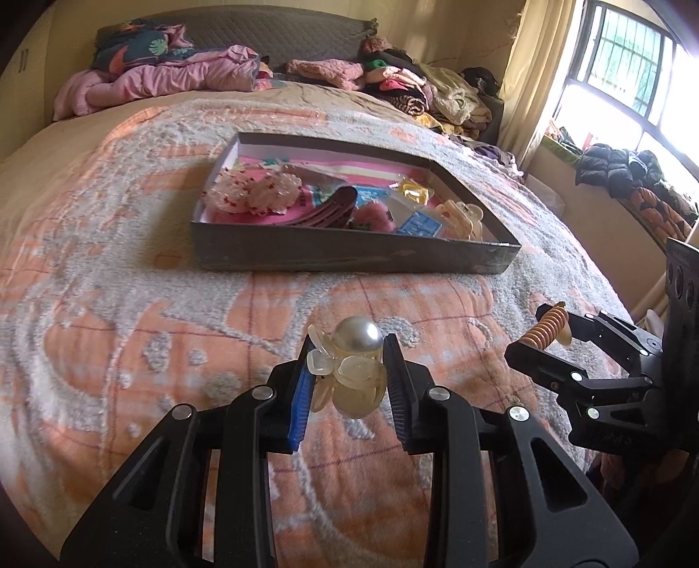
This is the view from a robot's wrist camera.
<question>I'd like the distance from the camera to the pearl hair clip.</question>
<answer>about 9.1 cm</answer>
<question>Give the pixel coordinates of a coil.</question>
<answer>544,330</answer>
